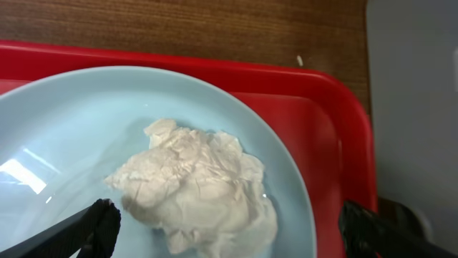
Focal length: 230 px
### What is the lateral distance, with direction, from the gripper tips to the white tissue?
Left: 0.7 in

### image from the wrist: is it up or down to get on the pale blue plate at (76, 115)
Up

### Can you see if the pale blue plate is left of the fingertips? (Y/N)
Y

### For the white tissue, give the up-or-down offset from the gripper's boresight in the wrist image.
Up: 0.1 in

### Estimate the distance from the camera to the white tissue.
4.3 in

